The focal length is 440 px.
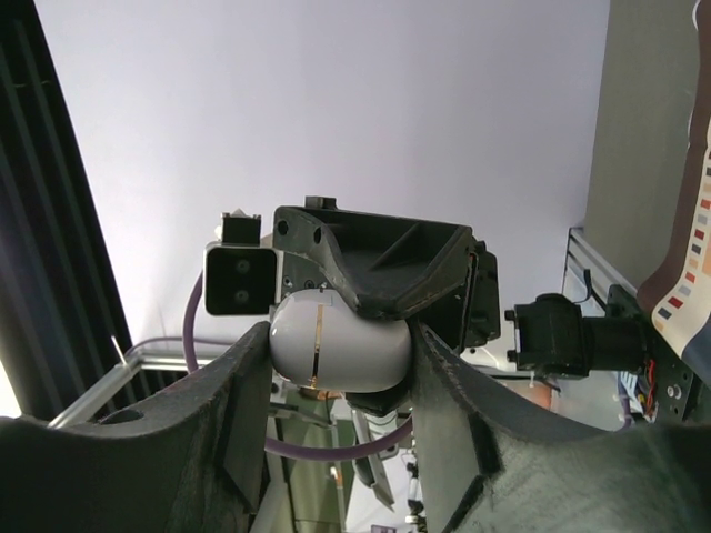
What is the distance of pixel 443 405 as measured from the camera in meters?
0.09

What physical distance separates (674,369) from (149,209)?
2.894 feet

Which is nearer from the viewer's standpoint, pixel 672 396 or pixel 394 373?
pixel 394 373

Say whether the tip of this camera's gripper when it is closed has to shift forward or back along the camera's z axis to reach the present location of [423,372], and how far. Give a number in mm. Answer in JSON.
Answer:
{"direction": "back", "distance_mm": 38}

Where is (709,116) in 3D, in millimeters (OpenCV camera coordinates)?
(311, -135, 378)

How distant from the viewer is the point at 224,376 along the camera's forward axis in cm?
9.3

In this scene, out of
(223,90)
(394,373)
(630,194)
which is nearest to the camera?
(394,373)

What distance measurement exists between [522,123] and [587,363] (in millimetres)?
406

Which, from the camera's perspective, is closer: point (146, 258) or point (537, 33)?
point (537, 33)

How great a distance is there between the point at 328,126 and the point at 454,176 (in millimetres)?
235

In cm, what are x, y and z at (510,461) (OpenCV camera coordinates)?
(1.9, 2.4, 5.3)

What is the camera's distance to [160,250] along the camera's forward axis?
90.2 cm

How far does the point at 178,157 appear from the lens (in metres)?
0.82

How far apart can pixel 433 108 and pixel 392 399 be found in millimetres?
667

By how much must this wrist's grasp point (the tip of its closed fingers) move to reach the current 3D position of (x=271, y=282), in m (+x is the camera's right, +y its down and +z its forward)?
(-0.047, -0.013, 0.115)

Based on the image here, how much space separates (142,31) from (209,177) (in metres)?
0.26

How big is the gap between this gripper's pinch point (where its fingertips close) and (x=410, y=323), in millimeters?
25

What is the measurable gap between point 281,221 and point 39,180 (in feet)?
6.08

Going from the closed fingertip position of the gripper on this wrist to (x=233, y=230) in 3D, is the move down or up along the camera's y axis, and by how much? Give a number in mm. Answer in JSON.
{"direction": "up", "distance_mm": 44}

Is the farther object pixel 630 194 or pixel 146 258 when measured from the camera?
pixel 146 258

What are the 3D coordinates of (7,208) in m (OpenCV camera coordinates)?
(-1.310, -0.233, 1.618)

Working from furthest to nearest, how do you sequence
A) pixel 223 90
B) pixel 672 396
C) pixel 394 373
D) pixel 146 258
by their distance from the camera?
pixel 146 258, pixel 223 90, pixel 672 396, pixel 394 373

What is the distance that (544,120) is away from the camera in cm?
69.0

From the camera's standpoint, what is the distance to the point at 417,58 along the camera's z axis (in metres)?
0.69

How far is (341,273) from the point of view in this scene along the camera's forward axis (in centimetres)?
14.8

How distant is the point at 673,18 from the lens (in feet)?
1.42

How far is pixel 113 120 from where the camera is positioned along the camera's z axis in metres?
0.81
